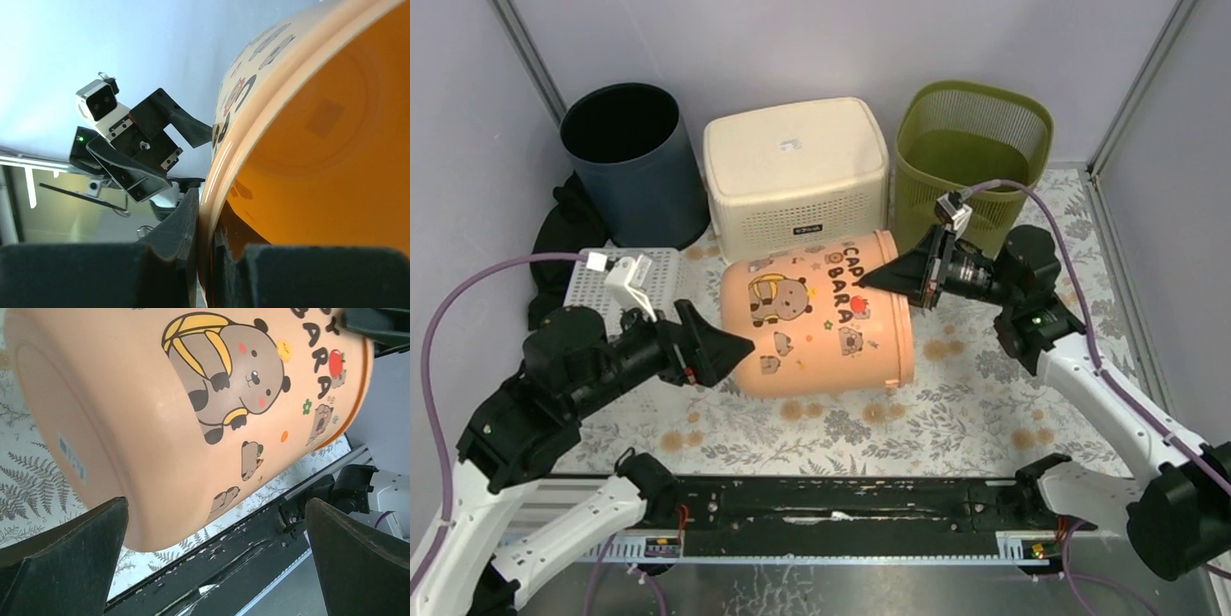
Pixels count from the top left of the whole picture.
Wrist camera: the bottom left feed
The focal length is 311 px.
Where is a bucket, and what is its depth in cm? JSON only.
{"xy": [152, 409], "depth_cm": 15.5}
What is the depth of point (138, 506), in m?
0.173
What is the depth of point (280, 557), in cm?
58.7
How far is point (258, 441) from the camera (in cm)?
20.7
